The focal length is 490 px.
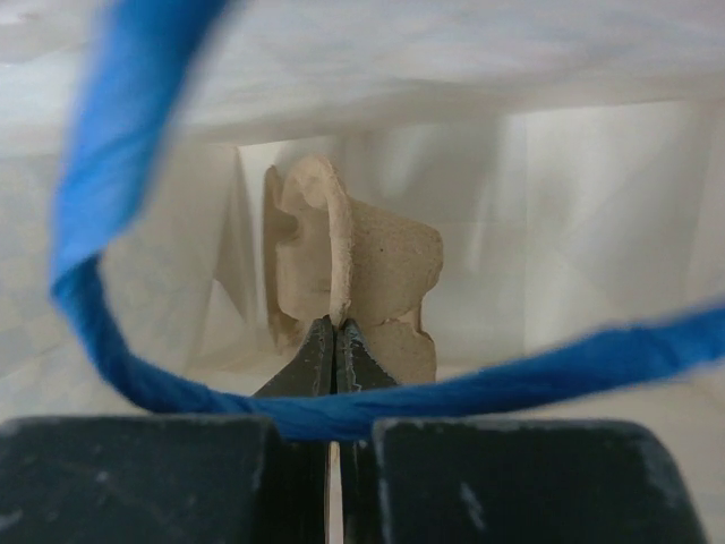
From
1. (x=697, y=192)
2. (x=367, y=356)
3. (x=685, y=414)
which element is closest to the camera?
(x=367, y=356)

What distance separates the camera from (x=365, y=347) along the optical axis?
11.6cm

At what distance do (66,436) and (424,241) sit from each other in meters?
0.144

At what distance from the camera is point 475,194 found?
0.292 metres

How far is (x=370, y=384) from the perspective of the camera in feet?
0.302

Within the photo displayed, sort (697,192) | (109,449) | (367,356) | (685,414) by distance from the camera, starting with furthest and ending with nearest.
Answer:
(685,414) → (697,192) → (367,356) → (109,449)

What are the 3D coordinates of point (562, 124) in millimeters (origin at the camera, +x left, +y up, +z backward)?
(-109, 81, -271)

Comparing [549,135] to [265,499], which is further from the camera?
[549,135]

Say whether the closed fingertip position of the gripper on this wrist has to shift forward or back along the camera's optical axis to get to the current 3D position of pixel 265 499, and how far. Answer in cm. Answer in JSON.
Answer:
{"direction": "back", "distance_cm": 11.5}

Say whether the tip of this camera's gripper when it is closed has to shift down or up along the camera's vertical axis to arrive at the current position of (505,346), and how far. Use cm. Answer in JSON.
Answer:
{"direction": "down", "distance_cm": 2.8}

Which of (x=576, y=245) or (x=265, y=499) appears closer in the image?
(x=265, y=499)

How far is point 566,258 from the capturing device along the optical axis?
283mm

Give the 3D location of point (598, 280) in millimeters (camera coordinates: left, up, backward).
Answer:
(-132, -5, -280)

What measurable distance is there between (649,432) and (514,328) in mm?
276

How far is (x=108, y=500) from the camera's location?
0.097 ft

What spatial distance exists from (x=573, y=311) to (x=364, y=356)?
0.711ft

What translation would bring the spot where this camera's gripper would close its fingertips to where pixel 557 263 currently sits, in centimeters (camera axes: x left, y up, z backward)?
(-12.0, 2.2, -13.6)

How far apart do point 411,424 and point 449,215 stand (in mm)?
274

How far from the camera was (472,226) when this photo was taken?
296 millimetres

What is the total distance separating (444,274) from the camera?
30.7 cm

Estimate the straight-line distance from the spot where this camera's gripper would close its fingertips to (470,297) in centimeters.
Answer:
17.3

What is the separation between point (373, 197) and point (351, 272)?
0.565 ft

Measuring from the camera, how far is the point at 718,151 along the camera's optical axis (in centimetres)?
25.1

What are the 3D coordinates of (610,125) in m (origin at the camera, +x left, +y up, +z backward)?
(-0.131, 0.078, -0.264)

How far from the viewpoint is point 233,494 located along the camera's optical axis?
0.099 ft

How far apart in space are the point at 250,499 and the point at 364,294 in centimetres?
12.4

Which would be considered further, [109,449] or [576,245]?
[576,245]
